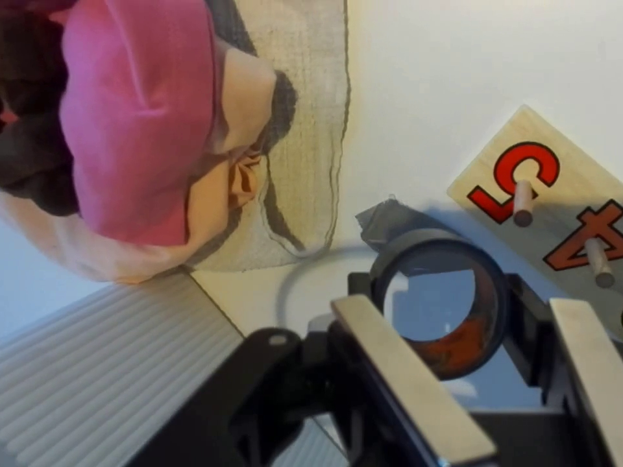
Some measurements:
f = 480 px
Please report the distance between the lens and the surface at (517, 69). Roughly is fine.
Depth: 8 inches.
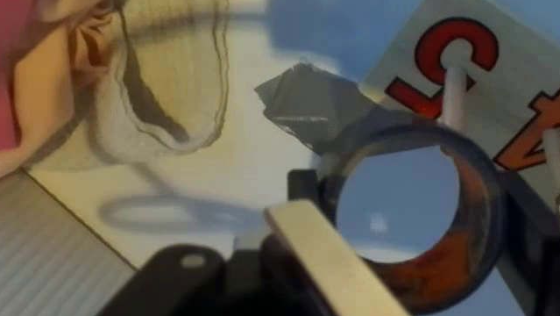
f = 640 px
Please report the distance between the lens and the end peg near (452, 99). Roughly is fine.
Depth: 8 inches.
